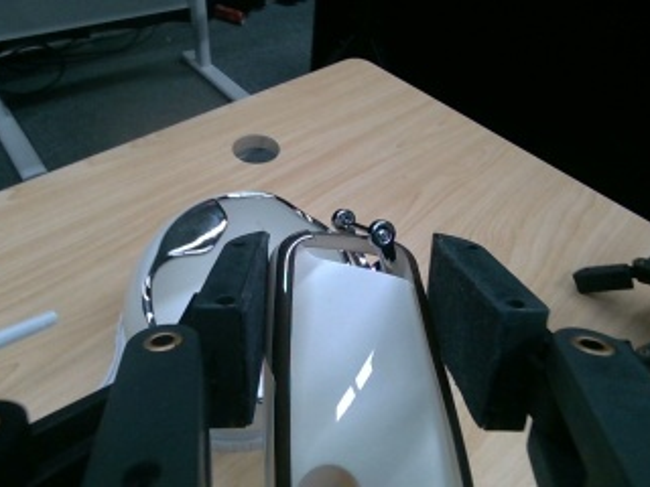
Estimate how far from the lens point x=338, y=350 is.
1. 0.042 metres
2. 0.092 metres
Answer: 2.
How far back from the lens is point x=141, y=404?
1. 0.054 metres
2. 0.032 metres
3. 0.018 metres
4. 0.011 metres
Answer: 1.
Of the two, point x=360, y=295 and point x=523, y=276, which one is farther back?
1. point x=360, y=295
2. point x=523, y=276
Answer: 2.
Depth order question: does point x=222, y=159 come after point x=137, y=23 going away from the camera?
1. No
2. Yes
Answer: 1.
Determine whether point x=431, y=339 is located at a distance greater than 0.2 metres from the camera.
1. No
2. Yes
Answer: 1.
Could you tell me how far apart point x=360, y=295 and point x=523, y=276 really are?
1. 0.163 metres
2. 0.333 metres
Answer: 2.
